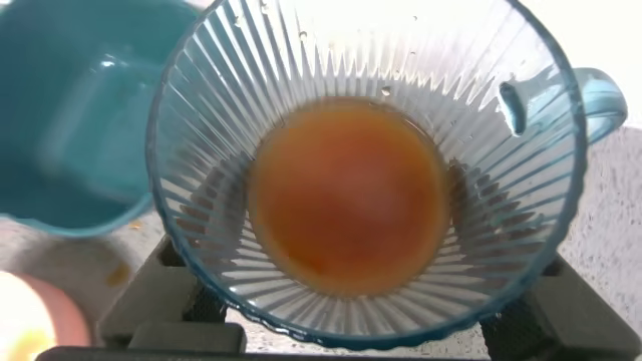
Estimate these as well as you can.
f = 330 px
How far from the camera would you say the teal basin near <69, 119> is?
a: 34 cm
b: 23 cm
a

Between the spot at <546, 302> and the spot at <448, 346>, which is at greater depth?
a: the spot at <546, 302>
b: the spot at <448, 346>
b

Checking: how far is the teal basin near <69, 119> from the spot at <633, 276>?
a: 7 cm
b: 56 cm
c: 13 cm
d: 27 cm
b

Range to the spot at <52, 259>?
a: 30 cm
b: 45 cm
a

